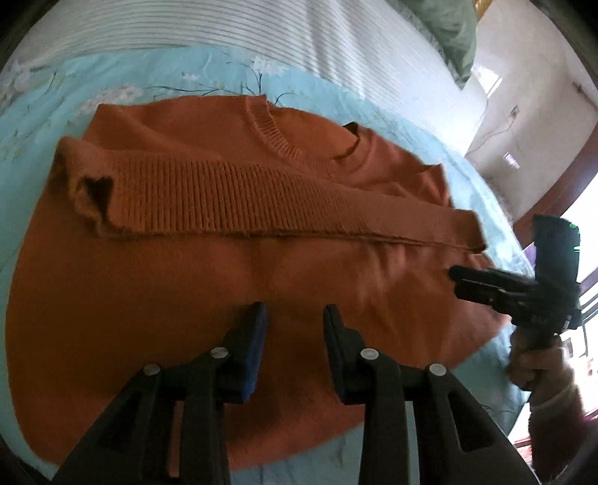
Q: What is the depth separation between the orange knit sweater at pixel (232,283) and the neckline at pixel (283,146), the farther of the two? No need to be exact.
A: 8 cm
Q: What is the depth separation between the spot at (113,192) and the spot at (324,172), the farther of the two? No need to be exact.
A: 13 cm
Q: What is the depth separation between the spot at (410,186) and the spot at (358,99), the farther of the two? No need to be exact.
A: 10 cm
